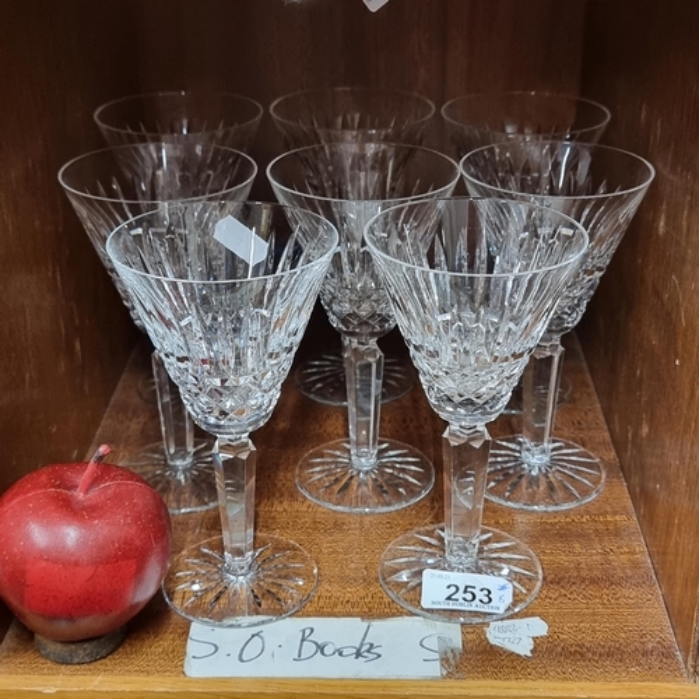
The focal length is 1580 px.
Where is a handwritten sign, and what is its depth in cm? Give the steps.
Pixel: (322, 647)
Opposite edges: (188, 653), (459, 645)
Apparent size = √((459 − 188)² + (653 − 645)²) = 271 px
True size ≈ 10.9 cm
Distance from the camera = focal length × true size / apparent size = 1580 × 10.9 / 271 = 63.5 cm
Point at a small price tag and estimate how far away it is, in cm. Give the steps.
Pixel: (464, 592)
Opposite edges: (422, 587), (510, 596)
Apparent size = √((510 − 422)² + (596 − 587)²) = 88 px
True size ≈ 3.7 cm
Distance from the camera = focal length × true size / apparent size = 1580 × 3.7 / 88 = 66.4 cm
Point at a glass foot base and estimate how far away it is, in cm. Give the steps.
Pixel: (432, 557)
Opposite edges: (379, 568), (543, 573)
Apparent size = √((543 − 379)² + (573 − 568)²) = 164 px
True size ≈ 7.2 cm
Distance from the camera = focal length × true size / apparent size = 1580 × 7.2 / 164 = 69.4 cm
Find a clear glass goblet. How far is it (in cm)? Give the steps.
Pixel: (470, 369)
Opposite edges: (453, 621), (478, 202)
Apparent size = √((478 − 453)² + (621 − 202)²) = 420 px
True size ≈ 17.5 cm
Distance from the camera = focal length × true size / apparent size = 1580 × 17.5 / 420 = 65.8 cm
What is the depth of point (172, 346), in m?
0.638
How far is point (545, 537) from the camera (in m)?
0.713
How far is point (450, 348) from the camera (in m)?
0.638
